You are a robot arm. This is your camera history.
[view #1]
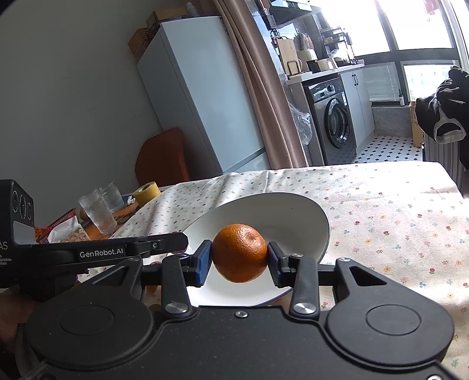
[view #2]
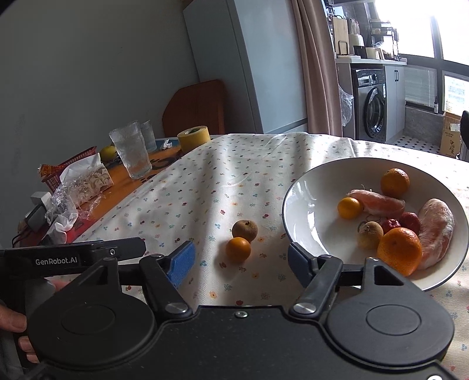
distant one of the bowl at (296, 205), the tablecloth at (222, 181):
the tablecloth
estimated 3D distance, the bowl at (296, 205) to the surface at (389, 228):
10.0 cm
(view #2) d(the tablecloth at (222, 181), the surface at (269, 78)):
78.6 cm
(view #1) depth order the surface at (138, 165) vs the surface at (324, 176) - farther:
the surface at (138, 165)
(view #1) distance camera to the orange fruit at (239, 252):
12.0 cm
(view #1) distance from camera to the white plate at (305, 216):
26.7 cm
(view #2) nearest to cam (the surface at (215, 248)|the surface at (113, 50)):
the surface at (215, 248)
